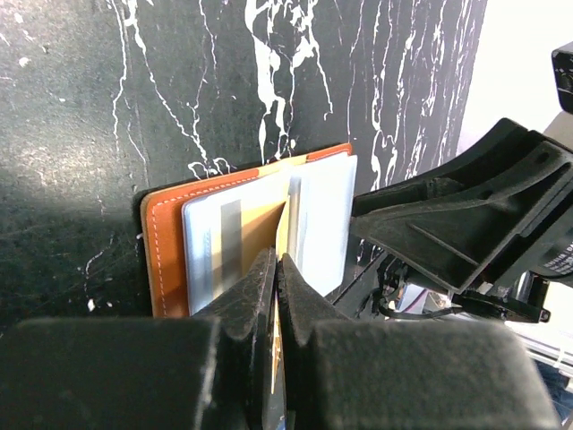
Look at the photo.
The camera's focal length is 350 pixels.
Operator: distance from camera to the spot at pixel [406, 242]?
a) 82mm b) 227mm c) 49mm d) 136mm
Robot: b)
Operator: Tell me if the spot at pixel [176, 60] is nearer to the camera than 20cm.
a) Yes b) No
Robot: a)
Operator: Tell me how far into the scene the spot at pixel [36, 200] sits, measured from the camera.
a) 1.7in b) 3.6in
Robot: b)
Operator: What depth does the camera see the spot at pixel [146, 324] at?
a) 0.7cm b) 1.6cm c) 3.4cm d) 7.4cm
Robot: c)
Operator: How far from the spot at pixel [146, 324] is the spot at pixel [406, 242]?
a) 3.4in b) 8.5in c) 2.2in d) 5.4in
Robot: b)
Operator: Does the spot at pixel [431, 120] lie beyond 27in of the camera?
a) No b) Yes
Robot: a)
